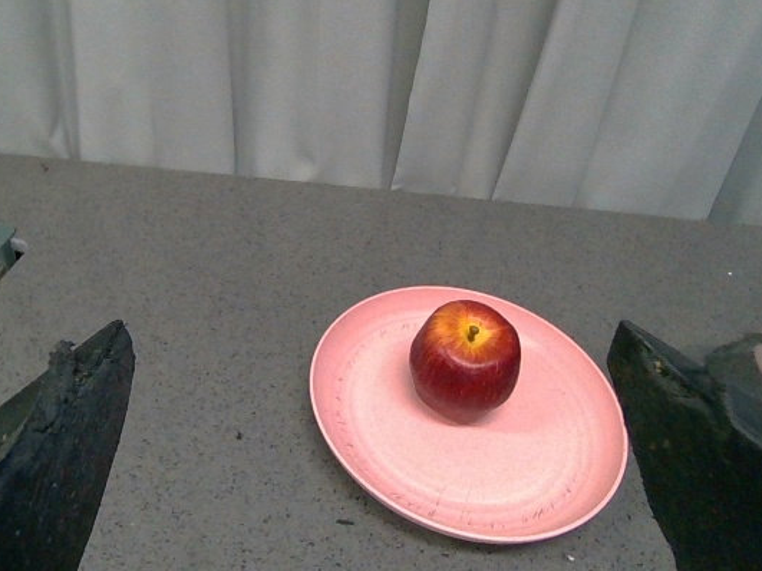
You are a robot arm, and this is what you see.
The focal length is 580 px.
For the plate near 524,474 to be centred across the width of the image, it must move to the left.
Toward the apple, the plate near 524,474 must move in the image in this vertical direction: up.
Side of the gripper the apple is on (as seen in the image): right
